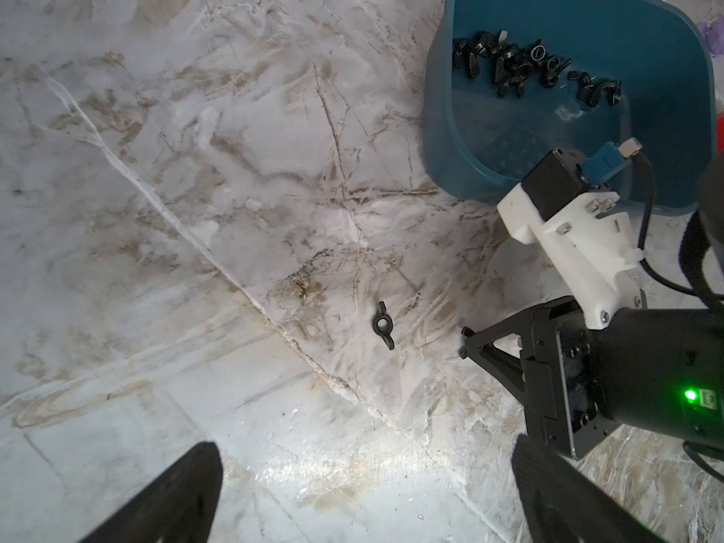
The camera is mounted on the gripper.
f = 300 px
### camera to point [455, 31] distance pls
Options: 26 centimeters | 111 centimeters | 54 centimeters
26 centimeters

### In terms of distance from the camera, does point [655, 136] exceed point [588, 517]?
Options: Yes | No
Yes

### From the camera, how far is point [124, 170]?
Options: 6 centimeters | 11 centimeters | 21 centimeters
21 centimeters

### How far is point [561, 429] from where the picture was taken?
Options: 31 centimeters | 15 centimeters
15 centimeters

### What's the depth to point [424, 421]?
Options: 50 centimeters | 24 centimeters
24 centimeters

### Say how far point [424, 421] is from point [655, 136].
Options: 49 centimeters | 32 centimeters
32 centimeters

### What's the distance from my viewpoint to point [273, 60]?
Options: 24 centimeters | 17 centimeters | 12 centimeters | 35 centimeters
24 centimeters

